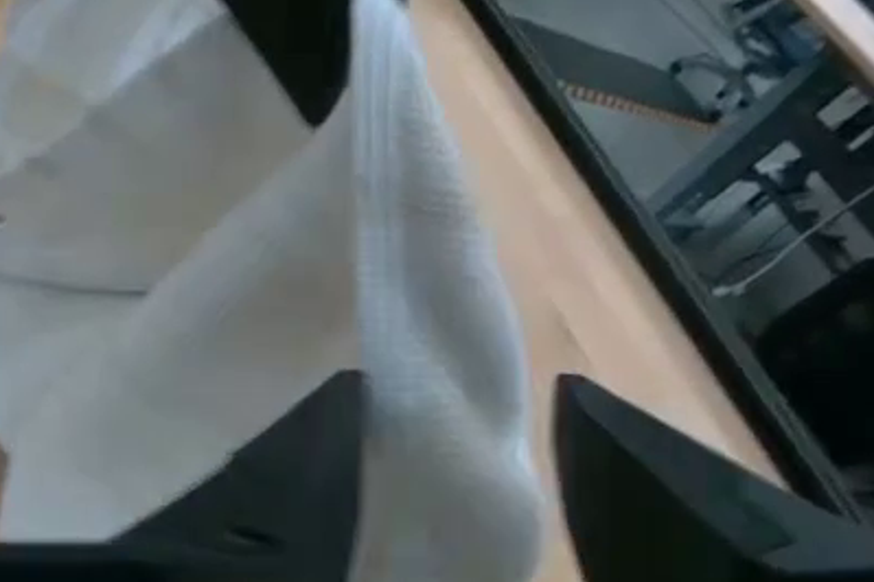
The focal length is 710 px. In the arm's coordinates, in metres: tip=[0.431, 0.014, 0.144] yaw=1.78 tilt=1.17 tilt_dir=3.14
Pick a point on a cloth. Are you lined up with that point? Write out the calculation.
Cloth: at (97, 257)
Going straight down, the gripper lands at: (464, 395)
Offset right in the image ≈ -0.065 m
Offset up in the image ≈ 0.102 m
Image right, in the arm's axes = (cos(yaw), sin(yaw)) = (cos(1.78), sin(1.78)) = (-0.208, 0.978)
Image up, in the arm's axes = (-sin(yaw), cos(yaw)) = (-0.978, -0.208)
Move = offset right × image right + offset up × image up = -0.065 × (-0.208, 0.978) + 0.102 × (-0.978, -0.208) = (-0.086, -0.085) m
Goal = tip + move = (0.431, 0.014) + (-0.086, -0.085) = (0.345, -0.071) m
Length of the move = √((-0.086)² + (-0.085)²) = 0.121 m
Lined up (within 0.02 m)? 0.121 ≥ 0.02, so no
